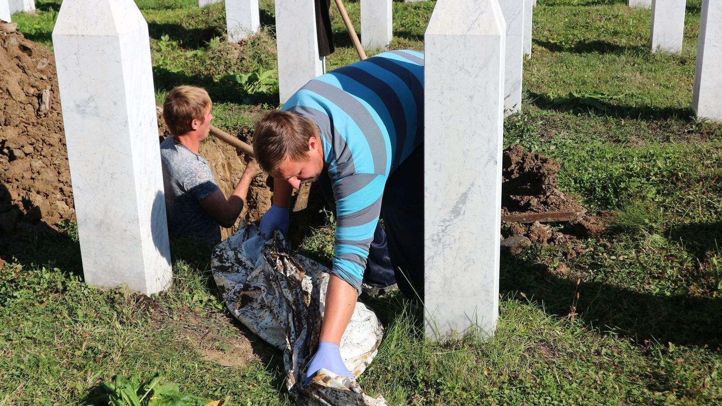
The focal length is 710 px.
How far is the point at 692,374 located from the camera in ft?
9.97

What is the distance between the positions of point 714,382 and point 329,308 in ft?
5.53

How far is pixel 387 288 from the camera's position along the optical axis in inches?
167

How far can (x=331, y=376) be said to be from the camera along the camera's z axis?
2.91 metres

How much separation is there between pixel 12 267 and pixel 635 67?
7195mm

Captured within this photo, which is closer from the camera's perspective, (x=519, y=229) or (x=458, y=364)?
(x=458, y=364)

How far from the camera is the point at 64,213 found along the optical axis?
4921mm

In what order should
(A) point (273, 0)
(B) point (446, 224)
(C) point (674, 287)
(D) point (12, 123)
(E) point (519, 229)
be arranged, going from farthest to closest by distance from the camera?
(A) point (273, 0), (D) point (12, 123), (E) point (519, 229), (C) point (674, 287), (B) point (446, 224)

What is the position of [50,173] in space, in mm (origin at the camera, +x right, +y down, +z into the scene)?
(-2200, -205, 5082)

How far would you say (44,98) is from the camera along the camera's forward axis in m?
5.86

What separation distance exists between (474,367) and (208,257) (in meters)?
1.72

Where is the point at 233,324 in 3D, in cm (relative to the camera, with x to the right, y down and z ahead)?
(-65, 62, 359)

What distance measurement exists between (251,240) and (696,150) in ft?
11.1

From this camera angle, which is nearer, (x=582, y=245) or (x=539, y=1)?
(x=582, y=245)

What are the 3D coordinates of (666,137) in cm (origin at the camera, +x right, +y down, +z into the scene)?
(260, -56, 596)

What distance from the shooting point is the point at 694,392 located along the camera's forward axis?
9.62 ft

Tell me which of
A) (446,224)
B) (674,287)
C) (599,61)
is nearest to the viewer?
(446,224)

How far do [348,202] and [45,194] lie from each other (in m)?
2.85

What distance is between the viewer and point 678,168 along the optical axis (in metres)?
4.84

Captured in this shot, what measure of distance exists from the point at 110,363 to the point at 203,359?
1.35 feet

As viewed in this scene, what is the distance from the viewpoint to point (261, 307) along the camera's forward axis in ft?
11.8

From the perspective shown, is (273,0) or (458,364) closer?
(458,364)

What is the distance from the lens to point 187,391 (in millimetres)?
3113
